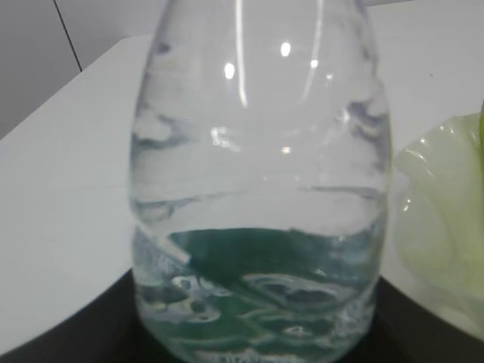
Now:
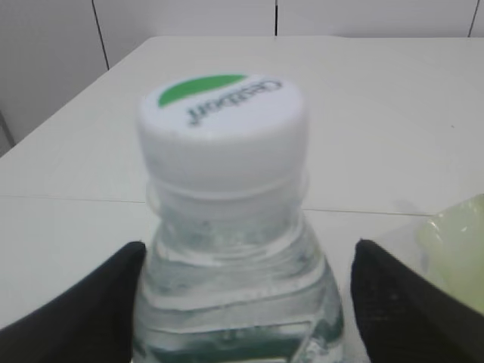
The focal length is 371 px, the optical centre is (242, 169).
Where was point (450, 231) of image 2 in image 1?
[435, 154]
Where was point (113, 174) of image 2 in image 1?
[89, 163]
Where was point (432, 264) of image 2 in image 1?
[418, 186]
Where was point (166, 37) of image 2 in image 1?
[138, 36]
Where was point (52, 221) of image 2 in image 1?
[27, 214]
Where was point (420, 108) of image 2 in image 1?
[398, 63]
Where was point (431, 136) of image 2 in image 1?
[411, 86]
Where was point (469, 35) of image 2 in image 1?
out of view
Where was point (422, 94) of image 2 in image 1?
[399, 50]
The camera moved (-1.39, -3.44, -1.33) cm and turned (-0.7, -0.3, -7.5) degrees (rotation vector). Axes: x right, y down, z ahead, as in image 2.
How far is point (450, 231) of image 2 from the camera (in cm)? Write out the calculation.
Match in image 1: (435, 154)
Lens distortion: small
Corrected for the turn = (435, 154) rotated by (0.7, 0.3, 7.5) degrees = (438, 175)
Parallax in y = 175 − 231 = -56 px
Pixels from centre = 175 − 169 = 6 px
Depth = (focal length × move down − pixels from centre × move ahead) ÷ parallax = (371 × (-3.44) − 6 × (-1.33)) ÷ (-56) = (-1276.24 − (-7.98)) ÷ (-56) = -1268.26 ÷ (-56) = 22.6 cm
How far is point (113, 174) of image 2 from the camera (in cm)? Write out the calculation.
Match in image 1: (89, 163)
Lens distortion: small
Corrected for the turn = (89, 163) rotated by (0.7, 0.3, 7.5) degrees = (94, 139)
Parallax in y = 139 − 174 = -35 px
Pixels from centre = 139 − 169 = -30 px
Depth = (focal length × move down − pixels from centre × move ahead) ÷ parallax = (371 × (-3.44) − (-30) × (-1.33)) ÷ (-35) = (-1276.24 − 39.9) ÷ (-35) = -1316.14 ÷ (-35) = 37.6 cm
